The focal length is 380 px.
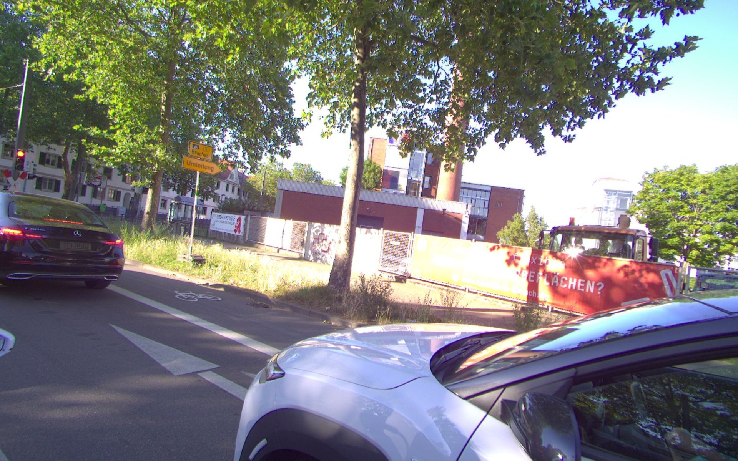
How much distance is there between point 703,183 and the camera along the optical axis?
938 inches

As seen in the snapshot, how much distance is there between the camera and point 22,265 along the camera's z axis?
5.09 m

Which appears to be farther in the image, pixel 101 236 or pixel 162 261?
pixel 162 261

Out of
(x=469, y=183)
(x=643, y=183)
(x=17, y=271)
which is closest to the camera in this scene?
(x=17, y=271)

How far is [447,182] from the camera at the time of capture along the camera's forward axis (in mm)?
54485

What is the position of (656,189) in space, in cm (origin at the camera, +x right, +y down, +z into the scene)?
(1892, -327, 2507)

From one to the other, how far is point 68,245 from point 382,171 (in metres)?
59.0

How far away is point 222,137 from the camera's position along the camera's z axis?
21.5 metres

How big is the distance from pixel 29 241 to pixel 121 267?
4.02ft

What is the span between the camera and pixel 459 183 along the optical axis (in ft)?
181

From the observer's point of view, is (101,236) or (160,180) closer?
(101,236)

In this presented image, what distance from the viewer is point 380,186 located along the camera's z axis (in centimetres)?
5249

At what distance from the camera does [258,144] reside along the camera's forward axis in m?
19.6

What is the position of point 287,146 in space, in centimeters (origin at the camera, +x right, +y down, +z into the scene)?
(-402, -438, 1834)

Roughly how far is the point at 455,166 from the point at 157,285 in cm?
750

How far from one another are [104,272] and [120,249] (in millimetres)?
431

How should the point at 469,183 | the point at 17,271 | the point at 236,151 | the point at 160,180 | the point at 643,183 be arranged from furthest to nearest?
1. the point at 469,183
2. the point at 643,183
3. the point at 236,151
4. the point at 160,180
5. the point at 17,271

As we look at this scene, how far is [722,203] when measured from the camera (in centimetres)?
2255

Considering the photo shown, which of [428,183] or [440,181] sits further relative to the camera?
[428,183]

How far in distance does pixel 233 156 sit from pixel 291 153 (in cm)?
378

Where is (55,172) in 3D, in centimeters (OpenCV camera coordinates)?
(-4008, -839, 4829)

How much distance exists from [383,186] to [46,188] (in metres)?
43.1

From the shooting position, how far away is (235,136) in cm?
1948
